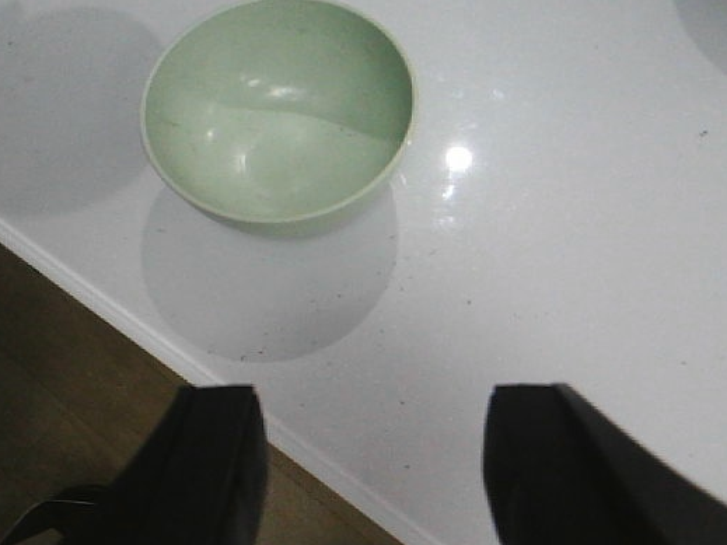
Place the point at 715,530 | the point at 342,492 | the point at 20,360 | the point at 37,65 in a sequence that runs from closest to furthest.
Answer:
the point at 715,530 < the point at 342,492 < the point at 37,65 < the point at 20,360

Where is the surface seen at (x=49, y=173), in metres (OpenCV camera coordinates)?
(-0.175, -0.056, 0.385)

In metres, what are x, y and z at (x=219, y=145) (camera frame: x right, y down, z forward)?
(-0.077, -0.068, 0.368)

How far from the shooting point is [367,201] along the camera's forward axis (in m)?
0.319

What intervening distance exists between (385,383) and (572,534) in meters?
0.257

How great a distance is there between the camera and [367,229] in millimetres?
368

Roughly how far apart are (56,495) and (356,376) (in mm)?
847

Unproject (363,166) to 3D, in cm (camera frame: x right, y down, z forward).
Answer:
(0.0, -5.7, 36.5)

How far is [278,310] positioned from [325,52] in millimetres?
139

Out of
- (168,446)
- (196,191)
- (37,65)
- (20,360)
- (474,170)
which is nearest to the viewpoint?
(168,446)

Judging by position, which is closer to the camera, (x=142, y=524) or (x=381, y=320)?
(x=142, y=524)

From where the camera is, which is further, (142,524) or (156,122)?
(156,122)

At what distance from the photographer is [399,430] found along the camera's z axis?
12.88 inches

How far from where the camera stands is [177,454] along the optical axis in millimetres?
93

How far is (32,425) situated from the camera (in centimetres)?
106.6

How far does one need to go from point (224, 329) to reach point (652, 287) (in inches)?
8.55

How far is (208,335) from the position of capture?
13.63 inches

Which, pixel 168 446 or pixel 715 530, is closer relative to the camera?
pixel 715 530

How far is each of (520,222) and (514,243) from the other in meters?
0.013

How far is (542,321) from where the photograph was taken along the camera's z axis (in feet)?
1.139

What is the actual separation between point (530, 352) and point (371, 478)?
9.8 cm

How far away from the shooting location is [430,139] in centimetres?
39.0

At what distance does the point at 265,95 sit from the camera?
0.379 metres
